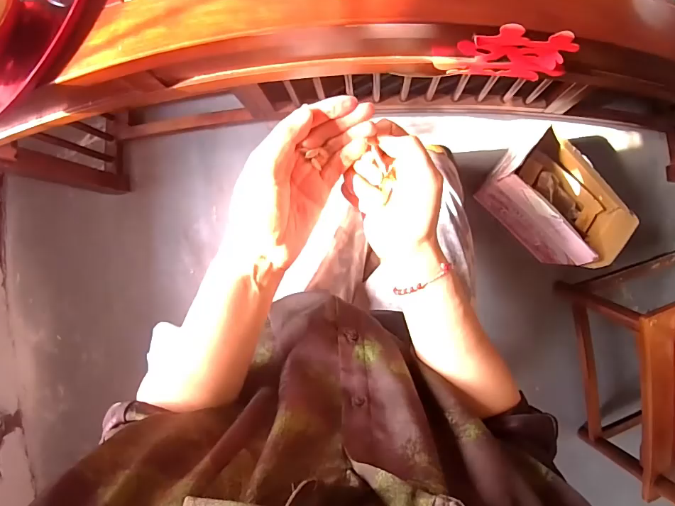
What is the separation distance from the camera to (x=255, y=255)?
0.33m

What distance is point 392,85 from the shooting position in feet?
3.03

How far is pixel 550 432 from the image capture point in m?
0.35

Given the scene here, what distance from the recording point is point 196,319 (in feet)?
1.16

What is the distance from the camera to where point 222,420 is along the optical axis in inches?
12.81

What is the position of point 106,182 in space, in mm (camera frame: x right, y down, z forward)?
(-619, -205, 1055)

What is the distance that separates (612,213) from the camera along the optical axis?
0.82 meters

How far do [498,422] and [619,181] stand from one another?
99.8 cm

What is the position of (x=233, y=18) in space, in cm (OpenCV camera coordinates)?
(-9.3, -22.4, 36.0)

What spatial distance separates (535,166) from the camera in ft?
2.84

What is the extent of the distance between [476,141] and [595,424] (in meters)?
0.79

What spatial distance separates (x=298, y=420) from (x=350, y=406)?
57 mm

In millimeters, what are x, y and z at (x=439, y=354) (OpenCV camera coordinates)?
(92, 89, 377)

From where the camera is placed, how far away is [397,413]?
31.4 centimetres

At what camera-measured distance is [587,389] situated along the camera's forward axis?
0.93 metres

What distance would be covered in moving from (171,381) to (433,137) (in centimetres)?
88.2

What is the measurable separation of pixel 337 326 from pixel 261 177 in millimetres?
163
